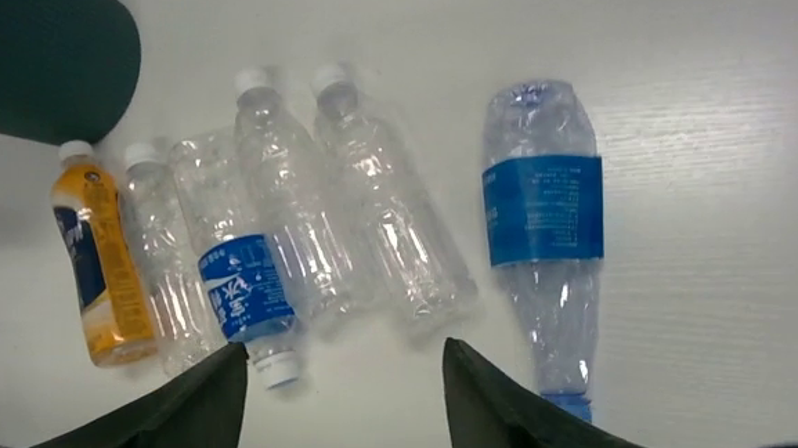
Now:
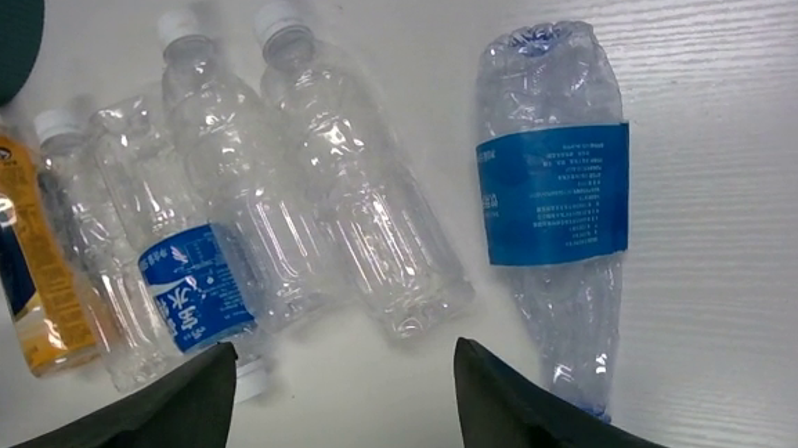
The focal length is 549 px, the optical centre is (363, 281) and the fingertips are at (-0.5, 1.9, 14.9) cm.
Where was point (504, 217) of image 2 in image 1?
[502, 224]
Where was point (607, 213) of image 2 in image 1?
[585, 225]
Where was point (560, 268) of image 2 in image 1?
[547, 267]
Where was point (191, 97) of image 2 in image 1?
[257, 131]
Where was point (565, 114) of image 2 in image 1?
[551, 148]
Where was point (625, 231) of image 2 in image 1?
[601, 243]
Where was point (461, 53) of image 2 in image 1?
[472, 108]
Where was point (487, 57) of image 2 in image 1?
[491, 106]
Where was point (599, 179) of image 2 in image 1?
[577, 196]
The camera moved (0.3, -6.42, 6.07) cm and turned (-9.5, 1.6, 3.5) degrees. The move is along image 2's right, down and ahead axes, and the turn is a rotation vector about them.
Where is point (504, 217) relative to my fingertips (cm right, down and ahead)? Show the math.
Same point in image 1: (502, 224)
Lens distortion: small
Corrected for the turn = (502, 224) rotated by (9.5, -1.6, -3.5) degrees = (483, 122)
Shift in y = 122 - 217 = -95 px
Pixels from centre = 122 - 281 = -159 px
Depth = (focal length * move down - pixels from centre * move ahead) / shift = (549 * (-6.42) - (-159) * 6.07) / (-95) = (-3524.58 - (-965.13)) / (-95) = -2559.45 / (-95) = 26.9 cm
Right of the camera = (x - centre x) * depth / focal length = (504 - 363) * 26.9 / 549 = 6.9 cm
Down from the camera = (y - centre y) * depth / focal length = (217 - 281) * 26.9 / 549 = -3.1 cm
From the fingertips = (right, down, depth) - fingertips = (6.9, -3.1, 26.9) - (-0.5, 1.9, 14.9) = (7.4, -5.0, 12.0) cm
Would the fingertips close on that exact spot? no
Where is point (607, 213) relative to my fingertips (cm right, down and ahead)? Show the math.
Same point in image 1: (585, 225)
Lens distortion: small
Corrected for the turn = (585, 225) rotated by (9.5, -1.6, -3.5) degrees = (568, 118)
Shift in y = 118 - 213 = -95 px
Pixels from centre = 118 - 281 = -163 px
Depth = (focal length * move down - pixels from centre * move ahead) / shift = (549 * (-6.42) - (-163) * 6.07) / (-95) = (-3524.58 - (-989.41)) / (-95) = -2535.17 / (-95) = 26.7 cm
Right of the camera = (x - centre x) * depth / focal length = (607 - 363) * 26.7 / 549 = 11.9 cm
Down from the camera = (y - centre y) * depth / focal length = (213 - 281) * 26.7 / 549 = -3.3 cm
From the fingertips = (right, down, depth) - fingertips = (11.9, -3.3, 26.7) - (-0.5, 1.9, 14.9) = (12.4, -5.2, 11.8) cm
Would the fingertips close on that exact spot? no
